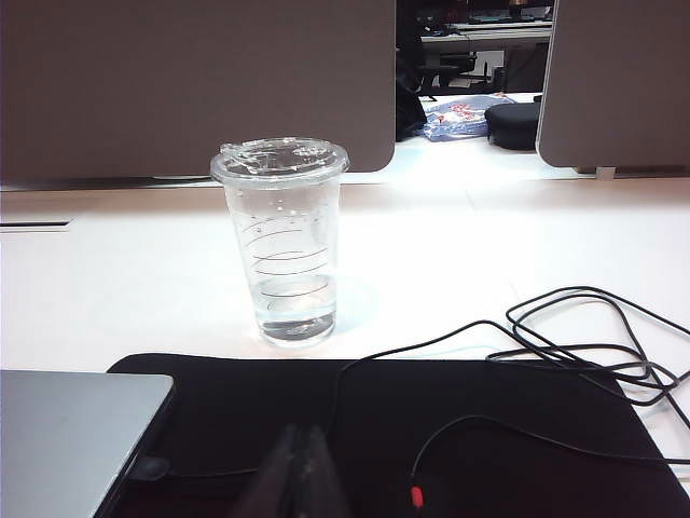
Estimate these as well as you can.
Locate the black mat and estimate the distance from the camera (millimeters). (x=485, y=432), 296mm
